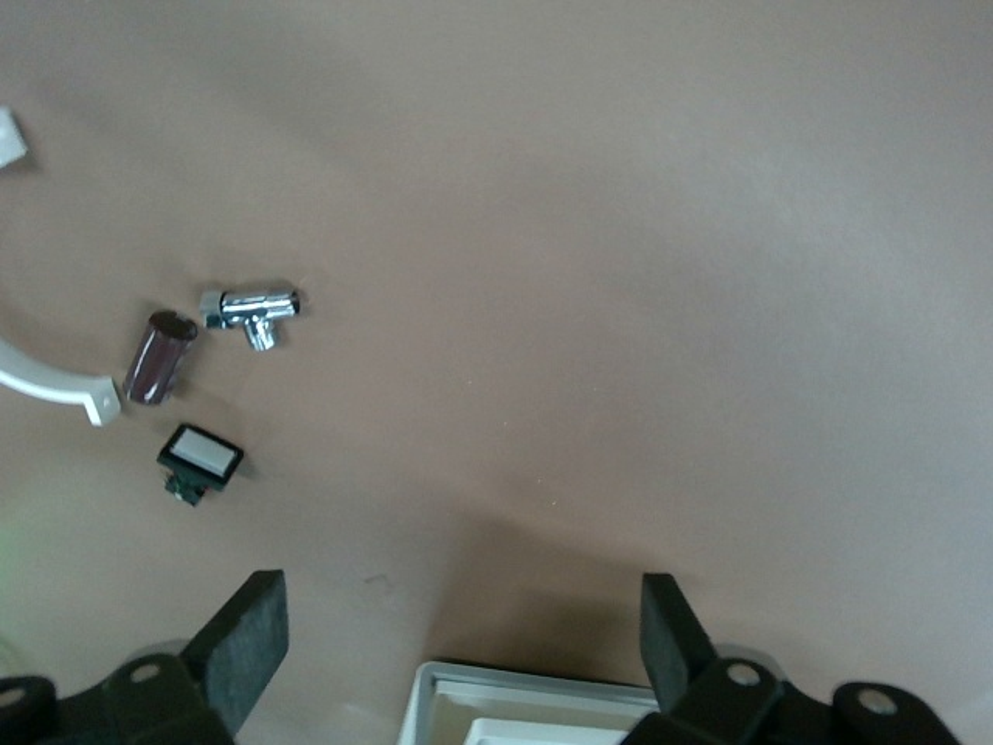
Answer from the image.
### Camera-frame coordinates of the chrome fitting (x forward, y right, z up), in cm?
(37.7, -15.5, 4.3)

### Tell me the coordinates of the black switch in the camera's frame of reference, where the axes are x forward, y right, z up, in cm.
(42.5, -21.4, -5.8)

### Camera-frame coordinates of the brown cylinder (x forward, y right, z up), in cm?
(38.5, -22.2, 1.4)

